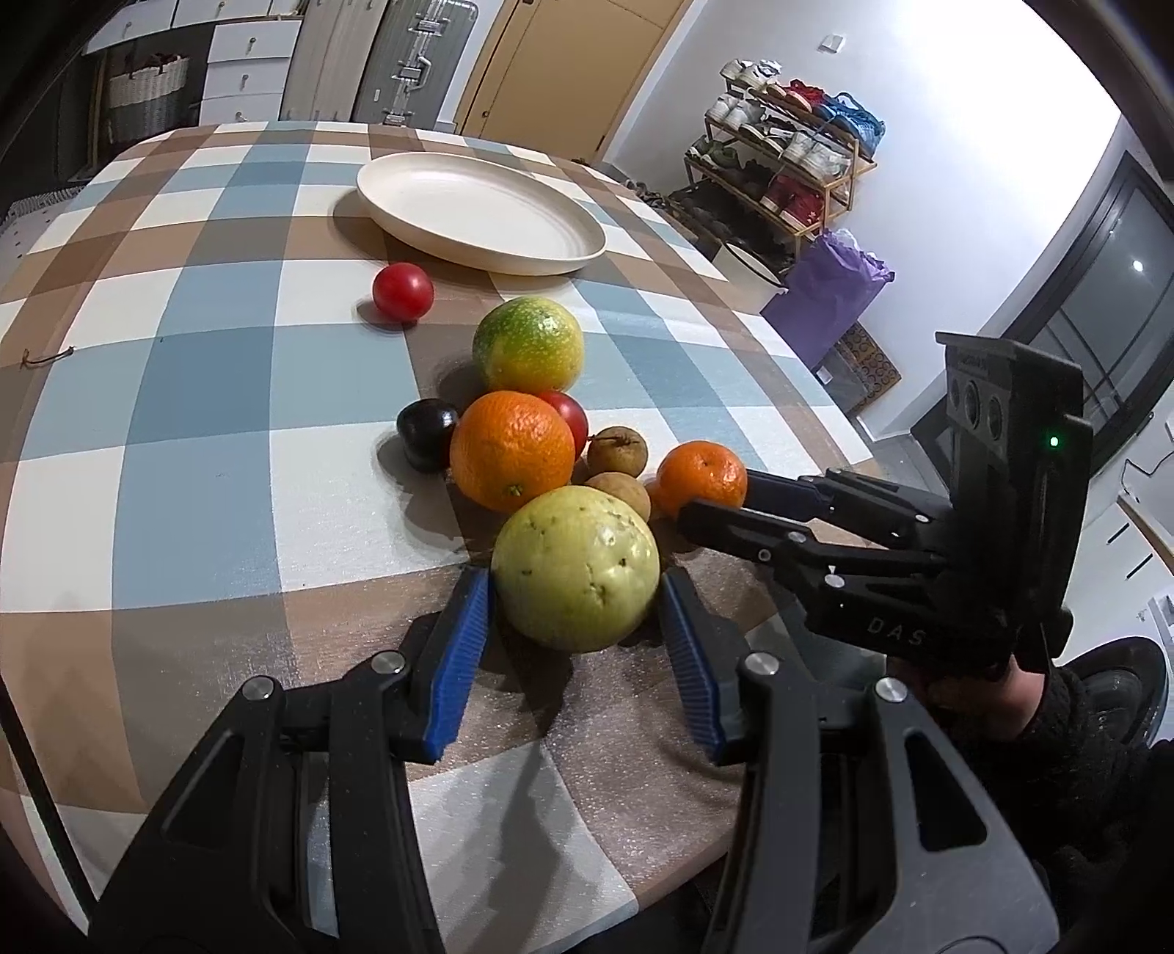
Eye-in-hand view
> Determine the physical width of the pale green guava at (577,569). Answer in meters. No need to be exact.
0.04 m
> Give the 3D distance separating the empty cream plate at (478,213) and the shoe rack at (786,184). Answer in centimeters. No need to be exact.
147 cm
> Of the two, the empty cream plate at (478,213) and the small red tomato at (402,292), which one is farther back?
the empty cream plate
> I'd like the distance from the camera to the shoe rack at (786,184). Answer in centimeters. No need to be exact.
125 cm
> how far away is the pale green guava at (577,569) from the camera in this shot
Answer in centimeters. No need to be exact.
10 cm
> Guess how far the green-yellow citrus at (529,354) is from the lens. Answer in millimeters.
172 mm
